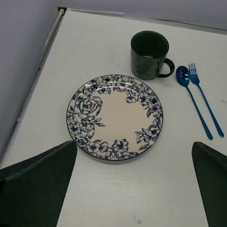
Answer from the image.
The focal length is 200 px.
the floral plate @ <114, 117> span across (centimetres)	21.5
